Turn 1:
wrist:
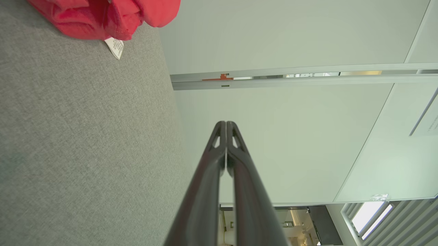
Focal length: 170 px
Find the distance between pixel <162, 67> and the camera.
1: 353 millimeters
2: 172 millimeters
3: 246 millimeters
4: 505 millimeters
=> 1
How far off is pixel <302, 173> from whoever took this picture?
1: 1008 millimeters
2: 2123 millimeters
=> 1
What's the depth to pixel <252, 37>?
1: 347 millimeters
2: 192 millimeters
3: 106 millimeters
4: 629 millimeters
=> 4
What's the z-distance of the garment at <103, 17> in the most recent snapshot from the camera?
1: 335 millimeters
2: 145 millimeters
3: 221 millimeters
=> 2
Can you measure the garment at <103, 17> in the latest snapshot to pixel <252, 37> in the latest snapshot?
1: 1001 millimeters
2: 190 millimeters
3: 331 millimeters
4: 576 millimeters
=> 4
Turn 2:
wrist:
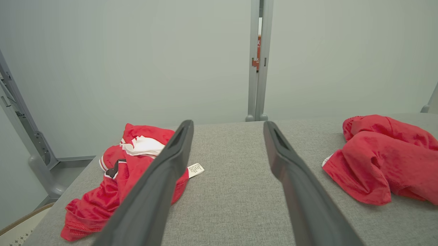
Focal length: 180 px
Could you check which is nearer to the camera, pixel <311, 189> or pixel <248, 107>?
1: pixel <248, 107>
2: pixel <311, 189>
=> 2
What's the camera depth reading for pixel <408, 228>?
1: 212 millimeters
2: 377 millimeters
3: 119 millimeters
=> 1
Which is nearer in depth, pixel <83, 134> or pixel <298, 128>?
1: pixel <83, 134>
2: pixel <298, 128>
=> 2
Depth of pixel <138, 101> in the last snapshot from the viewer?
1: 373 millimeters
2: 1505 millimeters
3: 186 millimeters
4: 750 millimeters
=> 4
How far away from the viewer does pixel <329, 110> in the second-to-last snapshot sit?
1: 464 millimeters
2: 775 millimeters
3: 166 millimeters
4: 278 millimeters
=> 2
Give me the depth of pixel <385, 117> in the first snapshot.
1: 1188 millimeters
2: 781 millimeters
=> 2
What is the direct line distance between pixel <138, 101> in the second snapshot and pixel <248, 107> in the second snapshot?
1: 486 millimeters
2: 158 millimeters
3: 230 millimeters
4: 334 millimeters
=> 1
